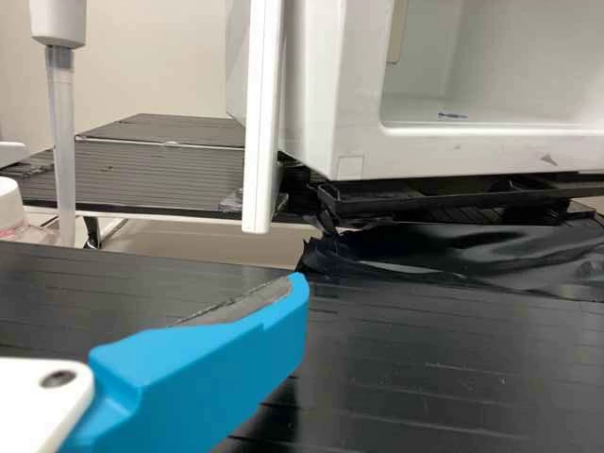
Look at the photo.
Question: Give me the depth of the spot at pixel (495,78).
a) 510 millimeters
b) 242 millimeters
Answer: a

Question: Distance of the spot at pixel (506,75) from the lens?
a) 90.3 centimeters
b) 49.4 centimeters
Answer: b

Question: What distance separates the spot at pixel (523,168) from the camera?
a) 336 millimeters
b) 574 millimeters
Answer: a

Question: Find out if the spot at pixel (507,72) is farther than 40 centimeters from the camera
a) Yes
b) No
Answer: a

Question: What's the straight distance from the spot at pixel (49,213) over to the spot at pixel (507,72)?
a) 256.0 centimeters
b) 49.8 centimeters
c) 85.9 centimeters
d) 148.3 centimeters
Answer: b

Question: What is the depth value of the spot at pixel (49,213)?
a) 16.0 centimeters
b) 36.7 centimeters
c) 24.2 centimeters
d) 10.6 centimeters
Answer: b

